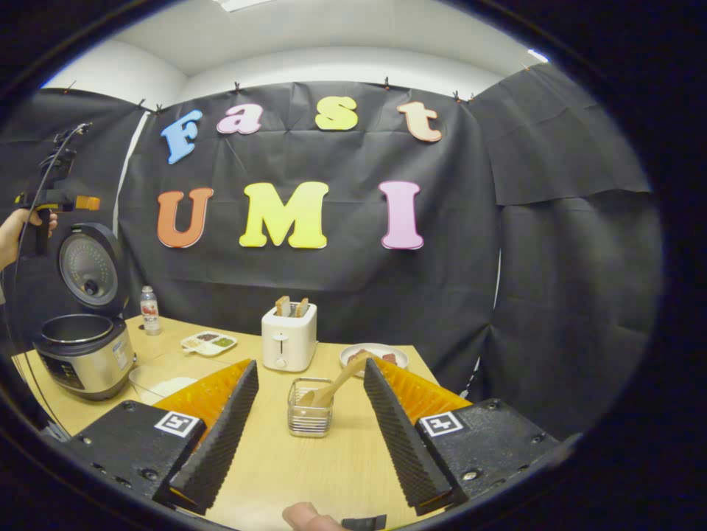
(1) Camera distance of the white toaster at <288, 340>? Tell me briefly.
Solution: The white toaster at <288, 340> sits about 21.5 in away.
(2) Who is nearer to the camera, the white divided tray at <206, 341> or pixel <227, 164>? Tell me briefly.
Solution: It's the white divided tray at <206, 341>.
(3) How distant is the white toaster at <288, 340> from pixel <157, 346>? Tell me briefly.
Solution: Estimated: 17.8 in.
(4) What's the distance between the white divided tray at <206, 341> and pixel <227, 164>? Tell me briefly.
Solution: Roughly 34.4 in.
